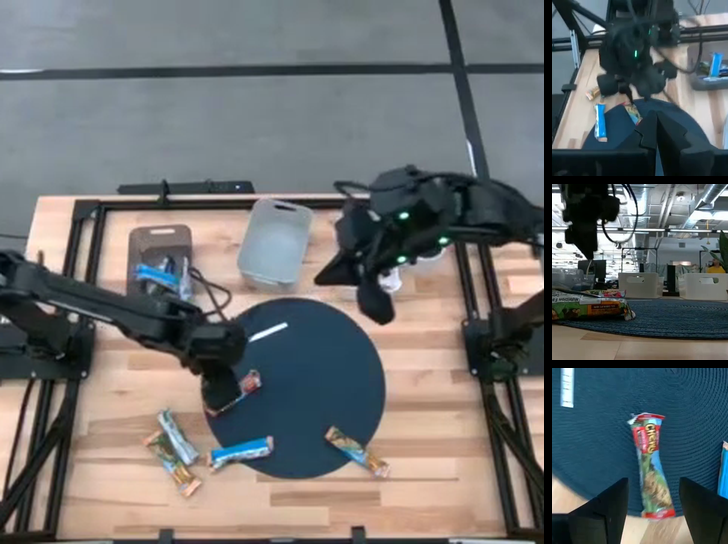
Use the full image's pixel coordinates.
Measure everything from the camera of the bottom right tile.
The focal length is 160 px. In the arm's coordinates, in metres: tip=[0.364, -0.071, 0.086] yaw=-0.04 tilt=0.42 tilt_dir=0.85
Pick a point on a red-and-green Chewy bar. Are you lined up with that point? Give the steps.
Red-and-green Chewy bar: pixel (651, 466)
Spot straight below the gripper: (628, 471)
Gap right in the picture ≈ 0.026 m
Gap up in the picture ≈ 0.007 m
Picture right, in the arm's axes = (cos(yaw), sin(yaw)) = (cos(-0.04), sin(-0.04)) = (0.999, -0.040)
Picture up, in the arm's axes = (-sin(yaw), cos(yaw)) = (0.040, 0.999)
Move = gap right × picture right + gap up × picture up = 0.026 × (0.999, -0.040) + 0.007 × (0.040, 0.999) = (0.026, 0.006) m
Goal = tip + move = (0.364, -0.071) + (0.026, 0.006) = (0.390, -0.065) m
Distance to move = √(0.026² + 0.006²) = 0.027 m
Lined up (within 0.02 m)? 0.027 ≥ 0.02, so no
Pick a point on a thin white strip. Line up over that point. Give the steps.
Thin white strip: pixel (567, 387)
Spot straight below the gripper: (628, 471)
Gap right in the picture ≈ -0.070 m
Gap up in the picture ≈ 0.096 m
Picture right, in the arm's axes = (cos(yaw), sin(yaw)) = (cos(-0.04), sin(-0.04)) = (0.999, -0.040)
Picture up, in the arm's axes = (-sin(yaw), cos(yaw)) = (0.040, 0.999)
Move = gap right × picture right + gap up × picture up = -0.070 × (0.999, -0.040) + 0.096 × (0.040, 0.999) = (-0.066, 0.099) m
Goal = tip + move = (0.364, -0.071) + (-0.066, 0.099) = (0.298, 0.028) m
Distance to move = √((-0.066)² + 0.099²) = 0.119 m
Lined up before the move (within 0.02 m)? 0.119 ≥ 0.02, so no
